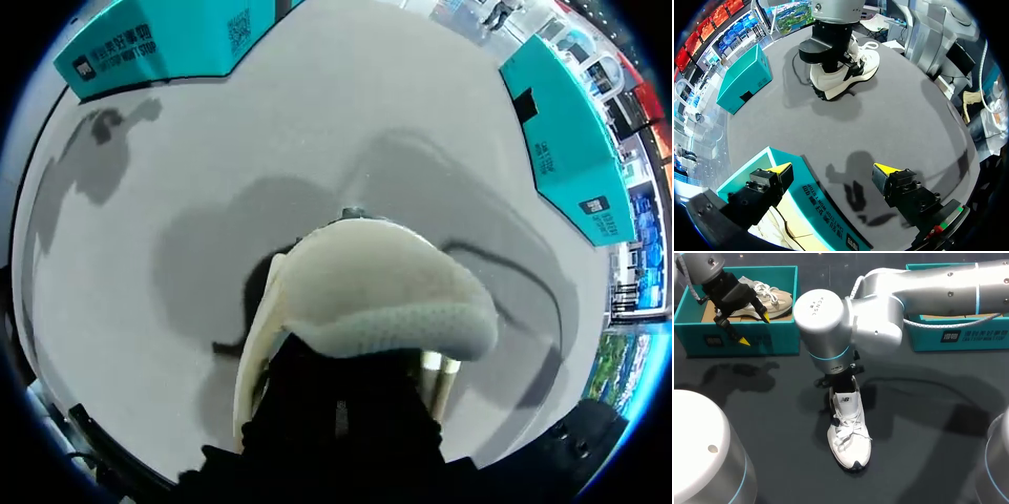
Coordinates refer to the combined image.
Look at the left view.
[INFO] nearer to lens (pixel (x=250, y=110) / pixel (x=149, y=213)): Pixel (x=149, y=213)
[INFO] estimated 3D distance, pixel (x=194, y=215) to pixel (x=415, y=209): 6.7 inches
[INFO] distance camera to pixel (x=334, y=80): 7.0 inches
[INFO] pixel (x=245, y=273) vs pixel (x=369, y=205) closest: Pixel (x=245, y=273)
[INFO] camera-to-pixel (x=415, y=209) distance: 6.6 inches
